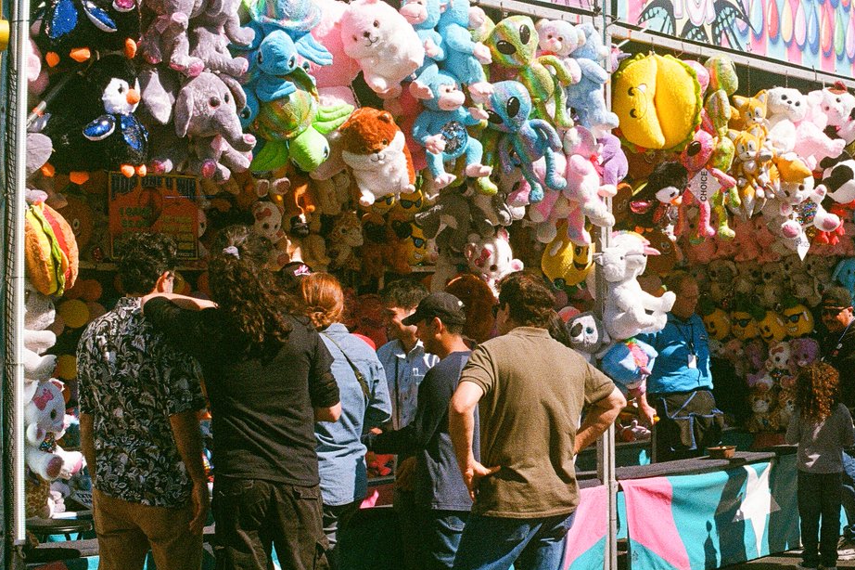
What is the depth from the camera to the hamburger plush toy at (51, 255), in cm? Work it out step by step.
Edges: (45, 202), (45, 296)
True span parallel to the image plane ≈ 38.7 cm
Span in the image = 296 - 202 = 94 px
Focal length ≈ 1180 px
Distance = focal length * true span / span in the image = 1180 * 38.7 / 94 = 485.8 cm
